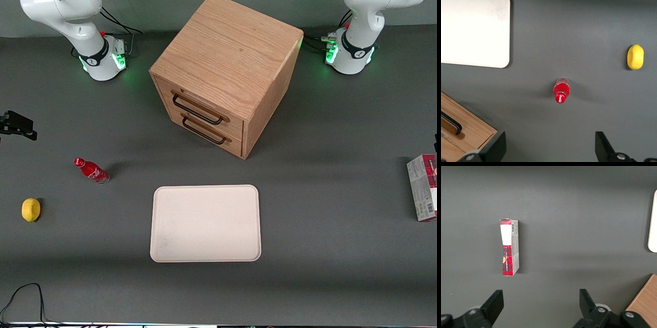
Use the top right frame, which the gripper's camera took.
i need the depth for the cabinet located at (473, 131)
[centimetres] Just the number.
56

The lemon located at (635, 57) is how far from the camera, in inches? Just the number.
20

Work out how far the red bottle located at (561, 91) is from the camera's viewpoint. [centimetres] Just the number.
43

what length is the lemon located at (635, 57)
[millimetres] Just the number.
87

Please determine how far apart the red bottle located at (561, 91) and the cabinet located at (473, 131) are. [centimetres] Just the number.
38

